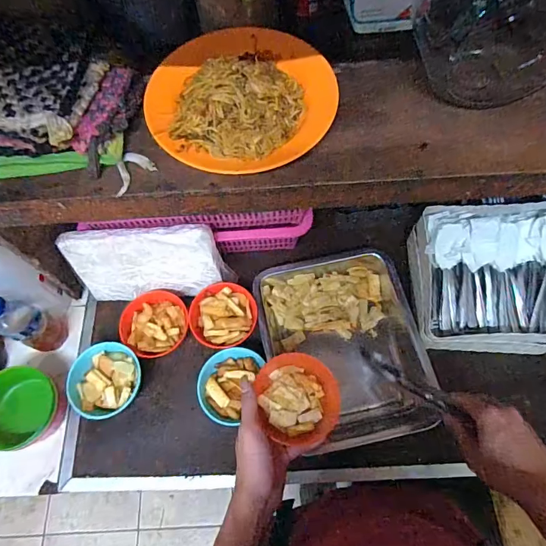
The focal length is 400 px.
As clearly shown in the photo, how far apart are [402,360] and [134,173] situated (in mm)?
498

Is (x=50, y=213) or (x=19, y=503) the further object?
(x=19, y=503)

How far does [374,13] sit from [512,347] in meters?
0.51

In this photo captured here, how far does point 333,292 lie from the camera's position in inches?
27.10

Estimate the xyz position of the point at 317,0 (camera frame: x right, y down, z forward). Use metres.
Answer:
(0.058, -0.357, 0.524)

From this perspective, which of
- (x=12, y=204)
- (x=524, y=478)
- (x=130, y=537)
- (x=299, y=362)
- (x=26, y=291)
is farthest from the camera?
(x=130, y=537)

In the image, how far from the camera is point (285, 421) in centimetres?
53.7

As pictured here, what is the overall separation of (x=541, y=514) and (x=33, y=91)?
67.3 cm

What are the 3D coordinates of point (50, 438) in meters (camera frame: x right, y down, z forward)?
(-0.351, 0.261, 0.629)

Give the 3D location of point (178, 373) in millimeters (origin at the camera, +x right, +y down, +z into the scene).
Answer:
(-154, 164, 651)

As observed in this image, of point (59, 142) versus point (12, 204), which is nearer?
point (59, 142)

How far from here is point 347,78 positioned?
50.3cm

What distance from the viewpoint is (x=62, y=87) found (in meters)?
0.42

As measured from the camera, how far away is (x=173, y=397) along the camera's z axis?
0.64m

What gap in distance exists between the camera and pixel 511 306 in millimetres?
617

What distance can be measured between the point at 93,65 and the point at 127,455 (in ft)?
1.77

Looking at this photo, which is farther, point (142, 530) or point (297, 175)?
point (142, 530)

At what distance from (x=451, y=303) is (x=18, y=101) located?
63.4 cm

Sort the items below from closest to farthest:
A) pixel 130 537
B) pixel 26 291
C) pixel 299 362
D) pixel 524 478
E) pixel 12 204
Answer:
pixel 524 478 → pixel 12 204 → pixel 299 362 → pixel 26 291 → pixel 130 537

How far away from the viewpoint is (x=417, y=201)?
75.3 cm

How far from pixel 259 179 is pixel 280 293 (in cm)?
28.6

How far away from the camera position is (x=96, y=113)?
0.42 metres

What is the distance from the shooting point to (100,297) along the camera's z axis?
2.274 feet
